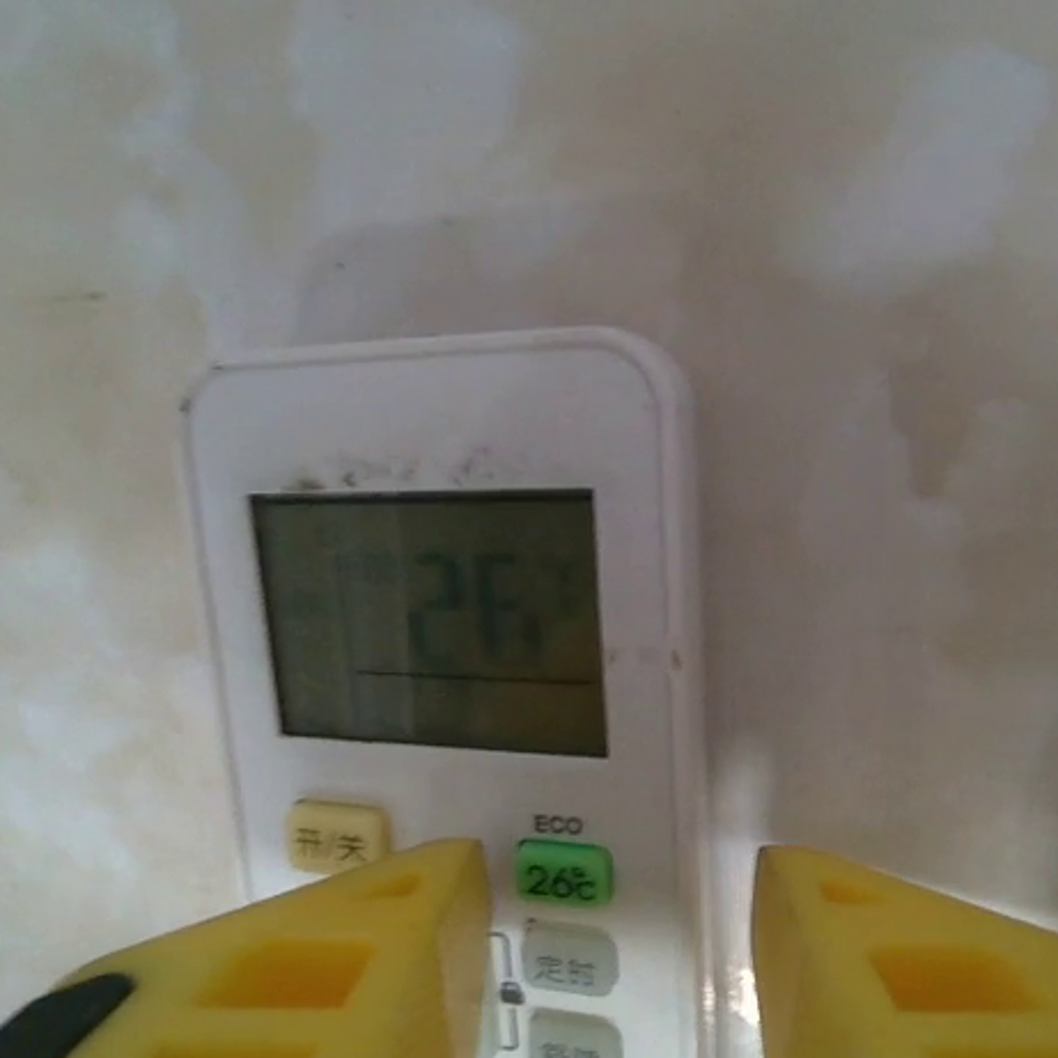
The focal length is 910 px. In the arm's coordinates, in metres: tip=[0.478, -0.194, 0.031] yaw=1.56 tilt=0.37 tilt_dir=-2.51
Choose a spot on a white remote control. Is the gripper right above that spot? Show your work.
White remote control: pixel (446, 666)
Going straight down, the gripper lands at: (621, 887)
Error right in the image: about -0.017 m
Error up in the image: about 0.024 m
Image right, in the arm's axes = (cos(yaw), sin(yaw)) = (cos(1.56), sin(1.56)) = (0.011, 1.000)
Image up, in the arm's axes = (-sin(yaw), cos(yaw)) = (-1.000, 0.011)
Move = error right * image right + error up * image up = -0.017 * (0.011, 1.000) + 0.024 * (-1.000, 0.011) = (-0.024, -0.017) m
Goal = tip + move = (0.478, -0.194) + (-0.024, -0.017) = (0.454, -0.211) m
Length of the move = sqrt((-0.024)^2 + (-0.017)^2) = 0.029 m
Lined up (within 0.02 m)? 0.029 >= 0.02, so no
